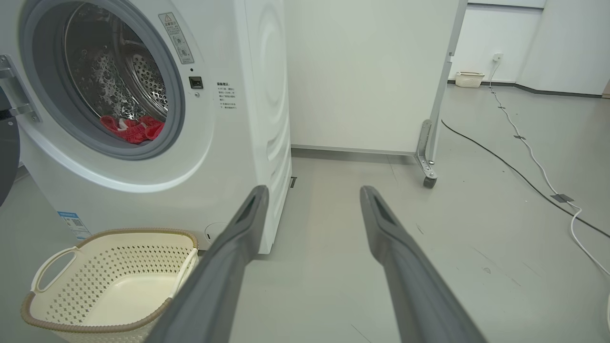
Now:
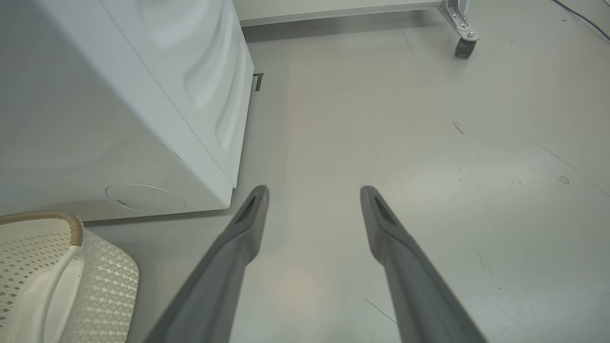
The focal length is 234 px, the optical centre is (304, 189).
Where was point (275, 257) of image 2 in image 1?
[296, 289]
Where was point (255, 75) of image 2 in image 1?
[292, 177]
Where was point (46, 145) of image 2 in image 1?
[202, 194]
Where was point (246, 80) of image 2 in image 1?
[288, 180]
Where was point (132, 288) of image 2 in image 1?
hidden
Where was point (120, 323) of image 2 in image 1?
hidden
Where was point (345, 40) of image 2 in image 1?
[353, 166]
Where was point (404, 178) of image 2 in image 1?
hidden
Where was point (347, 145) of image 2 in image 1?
[349, 229]
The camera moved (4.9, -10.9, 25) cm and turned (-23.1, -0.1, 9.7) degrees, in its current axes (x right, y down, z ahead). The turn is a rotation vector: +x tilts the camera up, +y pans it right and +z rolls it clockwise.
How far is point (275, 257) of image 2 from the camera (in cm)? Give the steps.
Same point in image 1: (296, 289)
Lens distortion: small
Corrected for the turn = (296, 289) rotated by (23.1, 0.1, -9.7) degrees = (305, 189)
Shift in y = 189 - 257 = -68 px
Pixels from centre = 189 - 189 = 0 px
Depth = (focal length × move down - pixels from centre × move ahead) / shift = (234 × (-10.9) - 0 × 25) / (-68) = (-2550.6 - 0) / (-68) = -2550.6 / (-68) = 37.5 cm
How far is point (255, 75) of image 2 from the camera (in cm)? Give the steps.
Same point in image 1: (292, 177)
Lens distortion: small
Corrected for the turn = (292, 177) rotated by (23.1, 0.1, -9.7) degrees = (280, 78)
Shift in x = 280 - 255 = 25 px
Pixels from centre = 280 - 304 = -24 px
Depth = (focal length × move right - pixels from centre × move ahead) / shift = (234 × 4.9 - (-24) × 25) / 25 = (1146.6 - (-600)) / 25 = 1746.6 / 25 = 69.9 cm
